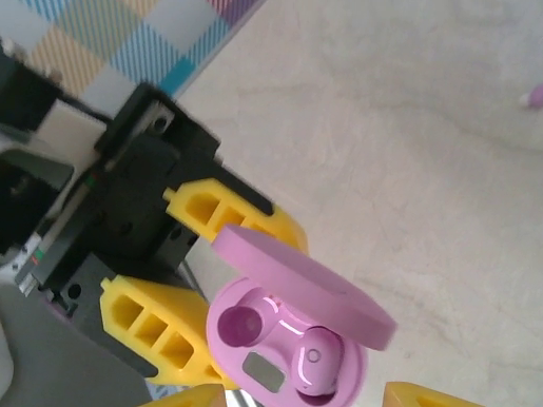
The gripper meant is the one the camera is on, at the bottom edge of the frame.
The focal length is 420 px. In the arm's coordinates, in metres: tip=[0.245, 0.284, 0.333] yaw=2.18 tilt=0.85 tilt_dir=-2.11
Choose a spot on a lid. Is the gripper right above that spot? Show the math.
Lid: pixel (299, 280)
Going straight down, the gripper lands at: (357, 396)
Error right in the image ≈ -0.001 m
Error up in the image ≈ 0.029 m
Image right, in the arm's axes = (cos(yaw), sin(yaw)) = (cos(2.18), sin(2.18)) = (-0.572, 0.820)
Image up, in the arm's axes = (-sin(yaw), cos(yaw)) = (-0.820, -0.572)
Move = error right × image right + error up × image up = -0.001 × (-0.572, 0.820) + 0.029 × (-0.820, -0.572) = (-0.023, -0.017) m
New position = tip + move = (0.245, 0.284) + (-0.023, -0.017) = (0.222, 0.267) m
Length of the move = √((-0.023)² + (-0.017)²) = 0.029 m
Lined up (within 0.02 m)? 0.029 ≥ 0.02, so no
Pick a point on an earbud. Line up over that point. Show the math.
Earbud: pixel (318, 351)
Going straight down, the gripper lands at: (357, 396)
Error right in the image ≈ -0.009 m
Error up in the image ≈ 0.014 m
Image right, in the arm's axes = (cos(yaw), sin(yaw)) = (cos(2.18), sin(2.18)) = (-0.572, 0.820)
Image up, in the arm's axes = (-sin(yaw), cos(yaw)) = (-0.820, -0.572)
Move = error right × image right + error up × image up = -0.009 × (-0.572, 0.820) + 0.014 × (-0.820, -0.572) = (-0.006, -0.015) m
New position = tip + move = (0.245, 0.284) + (-0.006, -0.015) = (0.239, 0.269) m
Length of the move = √((-0.006)² + (-0.015)²) = 0.016 m
Lined up before the move (within 0.02 m)? 0.016 < 0.02, so yes
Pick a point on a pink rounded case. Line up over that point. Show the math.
Pink rounded case: pixel (291, 326)
Going straight down, the gripper lands at: (357, 396)
Error right in the image ≈ -0.019 m
Error up in the image ≈ 0.022 m
Image right, in the arm's axes = (cos(yaw), sin(yaw)) = (cos(2.18), sin(2.18)) = (-0.572, 0.820)
Image up, in the arm's axes = (-sin(yaw), cos(yaw)) = (-0.820, -0.572)
Move = error right × image right + error up × image up = -0.019 × (-0.572, 0.820) + 0.022 × (-0.820, -0.572) = (-0.007, -0.028) m
New position = tip + move = (0.245, 0.284) + (-0.007, -0.028) = (0.238, 0.256) m
Length of the move = √((-0.007)² + (-0.028)²) = 0.029 m
Lined up before the move (within 0.02 m)? 0.029 ≥ 0.02, so no
